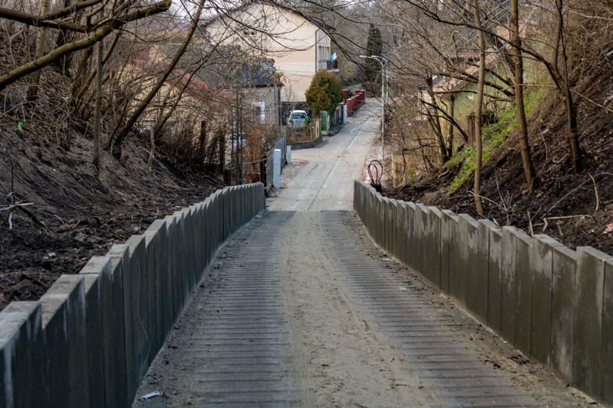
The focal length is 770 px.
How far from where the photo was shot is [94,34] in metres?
9.36

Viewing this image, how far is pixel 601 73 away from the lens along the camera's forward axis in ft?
46.3

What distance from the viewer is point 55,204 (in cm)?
1256

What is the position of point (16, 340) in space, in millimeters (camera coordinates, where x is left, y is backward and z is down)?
(1207, -3219, 570)

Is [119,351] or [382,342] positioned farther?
[382,342]

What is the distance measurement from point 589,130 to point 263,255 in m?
6.88

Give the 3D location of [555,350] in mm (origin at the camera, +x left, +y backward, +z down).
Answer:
(-2124, -6590, 1249)

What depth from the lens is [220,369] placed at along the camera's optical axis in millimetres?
7117

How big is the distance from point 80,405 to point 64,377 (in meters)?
0.38

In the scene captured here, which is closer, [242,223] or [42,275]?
[42,275]

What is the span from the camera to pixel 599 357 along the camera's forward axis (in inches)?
226

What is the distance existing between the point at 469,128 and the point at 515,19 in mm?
10555

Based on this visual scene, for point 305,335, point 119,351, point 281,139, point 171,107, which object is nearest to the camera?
point 119,351

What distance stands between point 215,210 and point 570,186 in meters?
7.02

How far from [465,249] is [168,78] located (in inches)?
587

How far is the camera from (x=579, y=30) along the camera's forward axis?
14258 millimetres

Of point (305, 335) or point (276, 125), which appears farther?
point (276, 125)

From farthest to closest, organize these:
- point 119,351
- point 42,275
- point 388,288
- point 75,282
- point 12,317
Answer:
point 388,288 → point 42,275 → point 119,351 → point 75,282 → point 12,317

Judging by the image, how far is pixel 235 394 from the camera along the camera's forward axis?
20.9 ft

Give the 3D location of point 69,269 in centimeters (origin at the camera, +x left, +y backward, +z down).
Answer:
(235, -766, 65)

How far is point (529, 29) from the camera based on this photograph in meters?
15.8

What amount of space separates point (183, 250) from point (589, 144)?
22.7ft

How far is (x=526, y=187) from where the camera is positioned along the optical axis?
13320 mm
